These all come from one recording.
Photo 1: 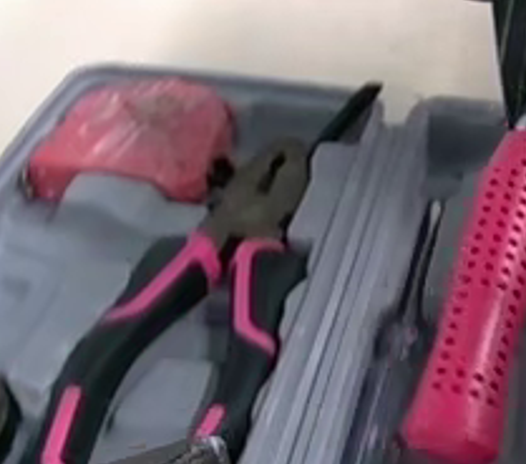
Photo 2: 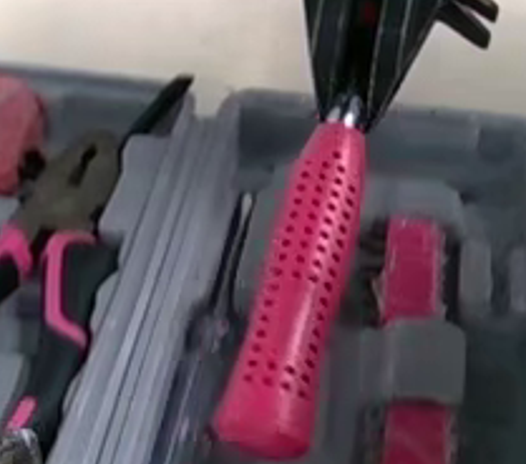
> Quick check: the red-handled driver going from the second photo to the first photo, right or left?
right
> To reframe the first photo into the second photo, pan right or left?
right
